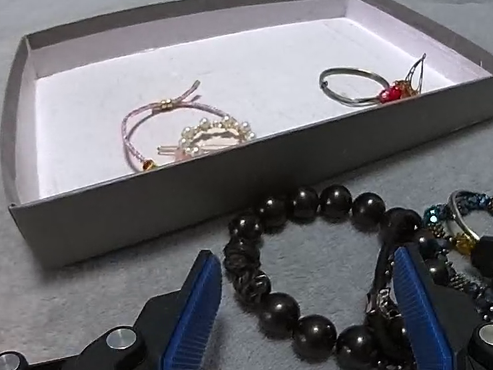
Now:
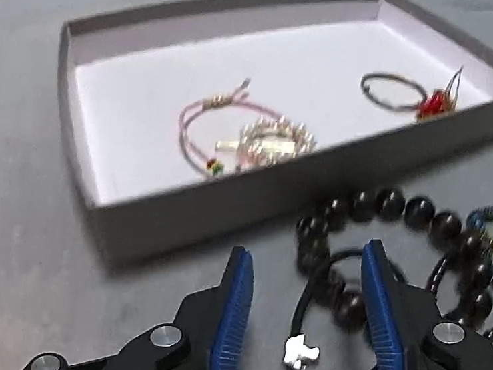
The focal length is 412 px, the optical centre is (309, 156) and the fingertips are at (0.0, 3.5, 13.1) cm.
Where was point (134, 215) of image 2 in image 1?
[53, 215]
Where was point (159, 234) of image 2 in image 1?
[84, 235]
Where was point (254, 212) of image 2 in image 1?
[188, 211]
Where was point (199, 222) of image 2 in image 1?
[126, 222]
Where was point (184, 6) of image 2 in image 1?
[144, 12]
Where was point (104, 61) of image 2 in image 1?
[64, 71]
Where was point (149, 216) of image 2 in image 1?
[69, 216]
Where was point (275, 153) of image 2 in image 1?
[210, 151]
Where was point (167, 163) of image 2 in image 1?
[107, 167]
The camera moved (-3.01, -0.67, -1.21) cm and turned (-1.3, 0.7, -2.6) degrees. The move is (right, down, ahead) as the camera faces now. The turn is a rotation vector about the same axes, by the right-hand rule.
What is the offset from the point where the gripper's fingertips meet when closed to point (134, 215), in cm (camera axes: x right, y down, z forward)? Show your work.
In image 1: (53, 215)
Lens distortion: too large to triangulate
Estimated depth ≈ 13.5 cm
Right of the camera ≈ -6.2 cm
Down from the camera ≈ 2.1 cm
From the fingertips = (right, down, depth) - fingertips = (-6.2, 2.1, 13.5) - (0.0, 3.5, 13.1) = (-6.2, -1.4, 0.4) cm
Is that point where the fingertips would close? no
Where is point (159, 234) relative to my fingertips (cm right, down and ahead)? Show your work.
In image 1: (84, 235)
Lens distortion: too large to triangulate
Estimated depth ≈ 14.7 cm
Right of the camera ≈ -5.7 cm
Down from the camera ≈ 3.0 cm
From the fingertips = (right, down, depth) - fingertips = (-5.7, 3.0, 14.7) - (0.0, 3.5, 13.1) = (-5.7, -0.5, 1.6) cm
Is that point where the fingertips would close? no
